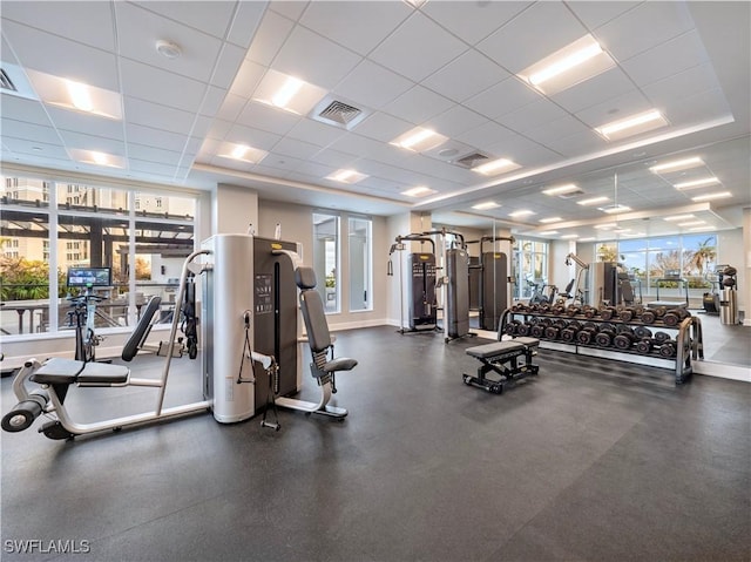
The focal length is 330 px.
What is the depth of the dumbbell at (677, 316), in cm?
445.3
